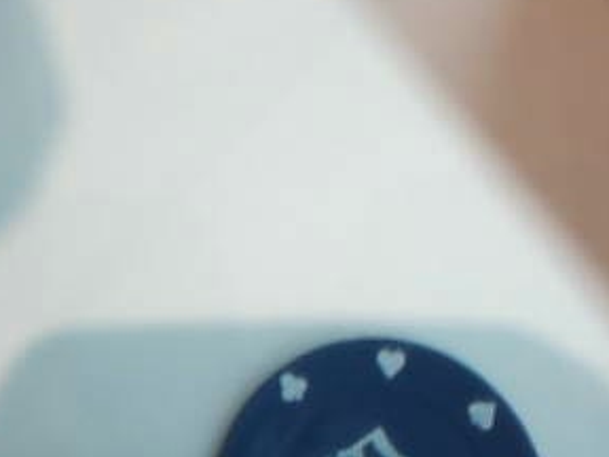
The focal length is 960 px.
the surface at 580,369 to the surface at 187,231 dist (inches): 2
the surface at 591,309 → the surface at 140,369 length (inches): 2
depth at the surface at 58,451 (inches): 5
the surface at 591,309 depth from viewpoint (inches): 5
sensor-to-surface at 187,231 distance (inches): 5
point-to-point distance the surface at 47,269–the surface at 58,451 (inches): 1
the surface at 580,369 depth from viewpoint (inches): 5
